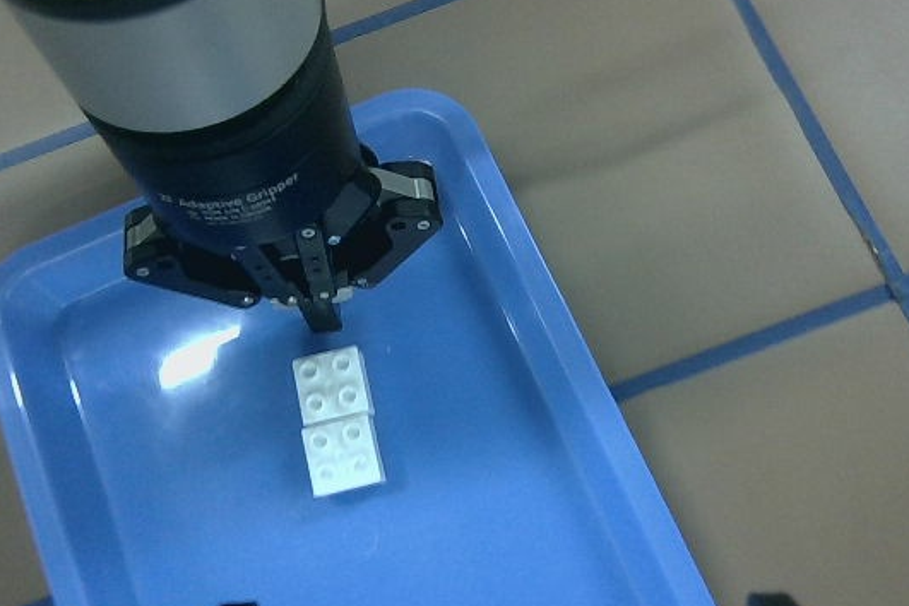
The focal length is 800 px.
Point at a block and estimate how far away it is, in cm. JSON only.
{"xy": [339, 445], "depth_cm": 37.3}
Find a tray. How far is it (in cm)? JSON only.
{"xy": [510, 591], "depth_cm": 37.0}
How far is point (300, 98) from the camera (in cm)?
22.1
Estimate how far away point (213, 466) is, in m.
0.394
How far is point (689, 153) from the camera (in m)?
0.416
